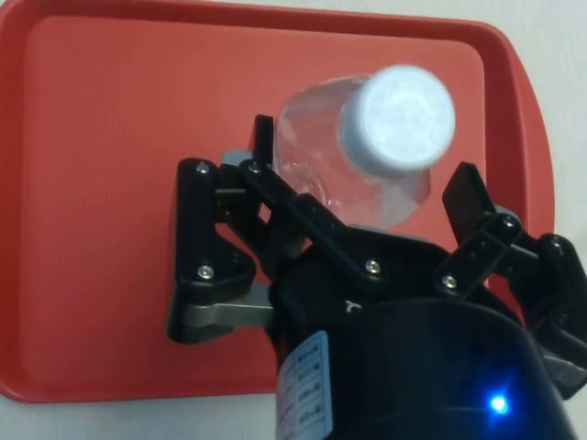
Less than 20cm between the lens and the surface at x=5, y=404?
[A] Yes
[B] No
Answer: B
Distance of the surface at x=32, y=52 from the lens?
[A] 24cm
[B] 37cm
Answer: B
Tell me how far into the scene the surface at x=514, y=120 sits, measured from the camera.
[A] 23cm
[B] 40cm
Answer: B
